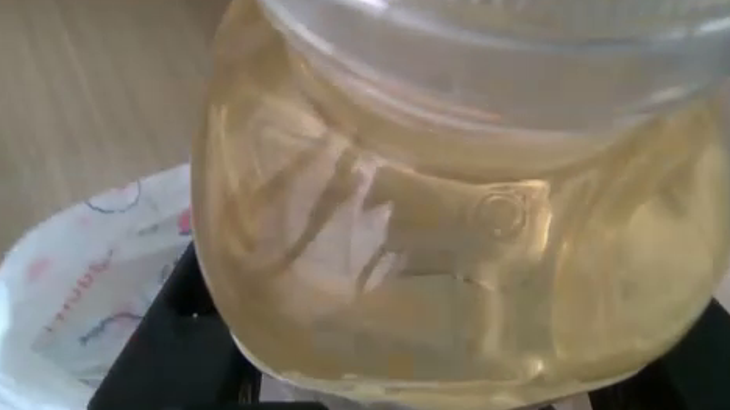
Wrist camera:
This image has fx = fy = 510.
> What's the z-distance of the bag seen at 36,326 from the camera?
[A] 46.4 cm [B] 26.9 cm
B
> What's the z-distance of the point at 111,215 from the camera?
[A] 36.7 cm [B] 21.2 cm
A
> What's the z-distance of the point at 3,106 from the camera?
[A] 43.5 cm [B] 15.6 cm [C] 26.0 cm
A
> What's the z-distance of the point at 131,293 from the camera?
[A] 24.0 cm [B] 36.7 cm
B
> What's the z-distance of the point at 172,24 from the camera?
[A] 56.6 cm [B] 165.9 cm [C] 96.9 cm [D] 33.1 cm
A
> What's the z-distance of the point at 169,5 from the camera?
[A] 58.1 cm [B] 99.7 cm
A
